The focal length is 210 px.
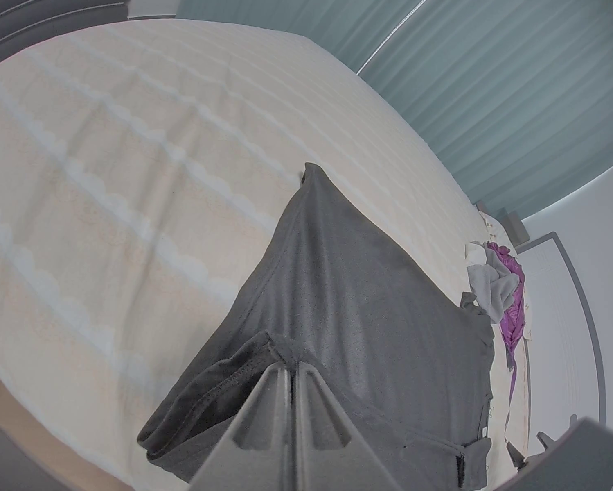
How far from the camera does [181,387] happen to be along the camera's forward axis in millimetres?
101

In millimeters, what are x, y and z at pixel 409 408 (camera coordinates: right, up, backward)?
(122, -183, -190)

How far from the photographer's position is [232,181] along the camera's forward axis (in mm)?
195

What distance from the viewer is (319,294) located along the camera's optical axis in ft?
0.616

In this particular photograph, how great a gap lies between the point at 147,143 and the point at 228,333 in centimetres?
18.4

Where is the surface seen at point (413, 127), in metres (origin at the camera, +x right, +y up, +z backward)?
(0.771, 0.851, -1.343)

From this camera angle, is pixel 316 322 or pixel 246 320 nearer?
pixel 246 320

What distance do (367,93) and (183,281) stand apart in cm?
104.7

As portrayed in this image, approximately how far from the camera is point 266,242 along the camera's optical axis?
0.616ft

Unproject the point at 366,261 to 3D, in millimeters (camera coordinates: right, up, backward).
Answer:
(70, -18, -245)

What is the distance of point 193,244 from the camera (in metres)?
0.149

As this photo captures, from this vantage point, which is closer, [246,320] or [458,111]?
[246,320]

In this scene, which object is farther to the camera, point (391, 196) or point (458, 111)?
point (458, 111)

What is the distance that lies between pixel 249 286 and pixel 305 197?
12.2 cm

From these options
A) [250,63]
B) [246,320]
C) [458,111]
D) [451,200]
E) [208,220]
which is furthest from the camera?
[458,111]

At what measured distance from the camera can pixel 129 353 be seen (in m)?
0.094

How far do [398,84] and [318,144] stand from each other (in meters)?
1.399

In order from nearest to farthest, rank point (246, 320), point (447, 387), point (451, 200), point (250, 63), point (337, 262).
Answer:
point (246, 320) → point (337, 262) → point (447, 387) → point (250, 63) → point (451, 200)

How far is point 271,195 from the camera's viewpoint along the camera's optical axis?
216 millimetres

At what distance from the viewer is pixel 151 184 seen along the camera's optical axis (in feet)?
0.479

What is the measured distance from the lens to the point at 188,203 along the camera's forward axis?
0.524 ft

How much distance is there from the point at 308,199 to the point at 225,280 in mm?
130

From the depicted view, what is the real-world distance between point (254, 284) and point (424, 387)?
0.250 metres
